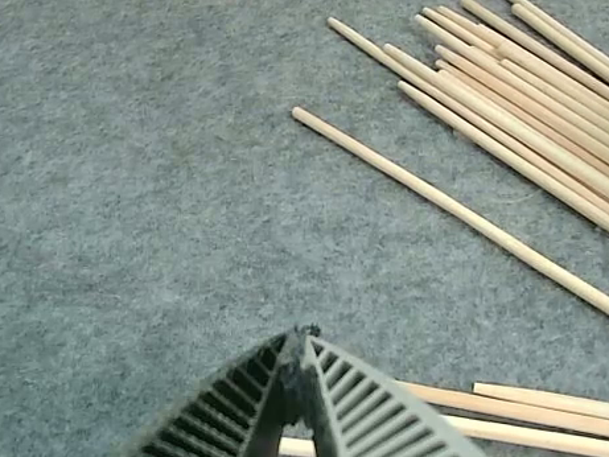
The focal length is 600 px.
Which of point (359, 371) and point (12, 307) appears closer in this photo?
point (359, 371)

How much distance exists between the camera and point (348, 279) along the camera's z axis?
0.242m

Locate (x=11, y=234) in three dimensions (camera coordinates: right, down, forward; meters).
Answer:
(-0.135, 0.003, 0.280)

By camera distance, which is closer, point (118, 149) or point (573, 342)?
point (573, 342)

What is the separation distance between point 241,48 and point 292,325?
0.186 meters

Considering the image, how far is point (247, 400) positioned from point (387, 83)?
0.778 ft

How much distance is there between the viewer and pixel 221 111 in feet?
1.035

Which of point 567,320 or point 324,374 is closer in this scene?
point 324,374

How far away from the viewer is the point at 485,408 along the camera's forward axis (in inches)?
7.85

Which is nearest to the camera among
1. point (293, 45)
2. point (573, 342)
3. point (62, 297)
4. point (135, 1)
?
point (573, 342)

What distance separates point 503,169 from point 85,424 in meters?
0.202

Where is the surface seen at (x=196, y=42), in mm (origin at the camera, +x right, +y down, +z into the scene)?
(-63, -108, 355)

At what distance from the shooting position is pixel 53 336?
243mm

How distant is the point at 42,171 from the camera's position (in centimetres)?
30.4

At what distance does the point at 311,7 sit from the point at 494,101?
136mm

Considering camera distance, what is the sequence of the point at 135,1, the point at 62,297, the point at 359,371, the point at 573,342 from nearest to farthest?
1. the point at 359,371
2. the point at 573,342
3. the point at 62,297
4. the point at 135,1

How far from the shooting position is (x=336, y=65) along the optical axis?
0.328m

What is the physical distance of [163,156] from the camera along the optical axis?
0.984 ft

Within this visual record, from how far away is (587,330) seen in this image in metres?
0.215

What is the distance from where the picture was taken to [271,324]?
233mm

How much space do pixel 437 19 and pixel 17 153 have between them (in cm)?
23.8

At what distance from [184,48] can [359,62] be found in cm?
10.5

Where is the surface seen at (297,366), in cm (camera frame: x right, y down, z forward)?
(-0.1, 2.9, 12.3)
